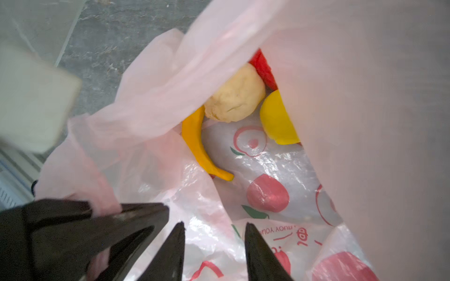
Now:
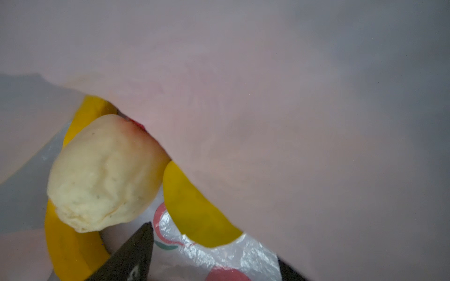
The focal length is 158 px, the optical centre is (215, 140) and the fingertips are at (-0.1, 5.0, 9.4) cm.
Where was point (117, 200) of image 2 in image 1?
[243, 101]
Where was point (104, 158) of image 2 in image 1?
[245, 78]
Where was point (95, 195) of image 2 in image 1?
[236, 94]
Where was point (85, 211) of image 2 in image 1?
[226, 101]
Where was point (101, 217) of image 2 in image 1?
[230, 108]
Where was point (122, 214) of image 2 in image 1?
[241, 111]
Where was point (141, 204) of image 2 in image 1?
[250, 109]
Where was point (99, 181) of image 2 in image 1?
[240, 88]
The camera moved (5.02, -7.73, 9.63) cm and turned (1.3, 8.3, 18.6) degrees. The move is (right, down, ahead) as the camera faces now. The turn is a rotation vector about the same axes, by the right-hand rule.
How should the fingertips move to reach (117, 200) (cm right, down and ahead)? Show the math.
In image 1: (243, 101)
Lens distortion: small, but non-square pixels can throw off triangulation
Depth by eye ≈ 9.6 cm
Right of the camera ≈ -6.0 cm
Down from the camera ≈ 3.4 cm
From the fingertips = (right, down, depth) - fingertips = (-6.0, 3.4, 9.6) - (-0.1, 5.0, 9.4) = (-5.9, -1.6, 0.2) cm
Would closing now pinch that exact spot? no
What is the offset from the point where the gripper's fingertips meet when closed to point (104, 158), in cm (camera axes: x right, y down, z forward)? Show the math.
In image 1: (245, 78)
Lens distortion: small
With the camera's turn undone = (245, 78) rotated by (-1.3, -8.3, -18.6) degrees = (202, 80)
Parallax in x = 202 - 104 = 98 px
Pixels from centre = 202 - 215 = -13 px
Depth = (focal length * move right - pixels from centre * move ahead) / parallax = (158 * 5.02 - (-13) * 9.63) / 98 = (793.16 - (-125.19)) / 98 = 918.35 / 98 = 9.4 cm
Right of the camera = (x - centre x) * depth / focal length = (104 - 215) * 9.4 / 158 = -6.6 cm
Down from the camera = (y - centre y) * depth / focal length = (158 - 140) * 9.4 / 158 = 1.1 cm
From the fingertips = (right, down, depth) - fingertips = (-6.6, 1.1, 9.4) - (-0.1, 5.0, 9.4) = (-6.5, -3.9, 0.0) cm
Would closing now pinch that exact spot? no
